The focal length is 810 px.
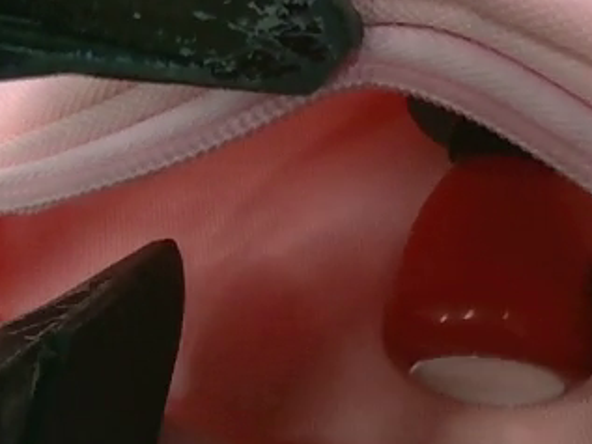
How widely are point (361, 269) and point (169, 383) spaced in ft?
0.128

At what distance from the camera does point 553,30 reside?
0.246 feet

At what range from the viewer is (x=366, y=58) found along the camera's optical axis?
88 millimetres

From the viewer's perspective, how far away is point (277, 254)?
0.517ft

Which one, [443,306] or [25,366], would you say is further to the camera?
[443,306]

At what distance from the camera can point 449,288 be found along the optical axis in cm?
12.5

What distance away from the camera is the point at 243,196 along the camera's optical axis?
161 millimetres

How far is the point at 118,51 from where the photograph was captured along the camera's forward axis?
7.7 cm

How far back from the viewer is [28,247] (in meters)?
0.163

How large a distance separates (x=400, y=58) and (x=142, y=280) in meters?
0.063

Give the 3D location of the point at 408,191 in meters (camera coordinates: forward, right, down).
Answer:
(0.156, 0.022, -0.006)

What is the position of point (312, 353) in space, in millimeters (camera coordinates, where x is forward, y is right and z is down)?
(148, 4, 23)

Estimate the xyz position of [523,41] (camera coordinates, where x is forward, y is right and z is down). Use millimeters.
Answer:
(77, 23, -18)

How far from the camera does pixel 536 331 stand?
12.0cm

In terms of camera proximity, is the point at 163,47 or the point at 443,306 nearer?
the point at 163,47

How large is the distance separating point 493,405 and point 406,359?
0.019 m

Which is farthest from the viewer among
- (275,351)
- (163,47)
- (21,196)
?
(275,351)

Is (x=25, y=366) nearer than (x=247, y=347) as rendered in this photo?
Yes

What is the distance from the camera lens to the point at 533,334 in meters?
0.120

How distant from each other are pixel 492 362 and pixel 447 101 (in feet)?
0.175

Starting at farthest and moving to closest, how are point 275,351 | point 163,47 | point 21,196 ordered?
1. point 275,351
2. point 21,196
3. point 163,47

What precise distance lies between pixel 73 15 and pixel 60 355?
0.046 metres

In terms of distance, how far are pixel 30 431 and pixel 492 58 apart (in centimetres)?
6.4
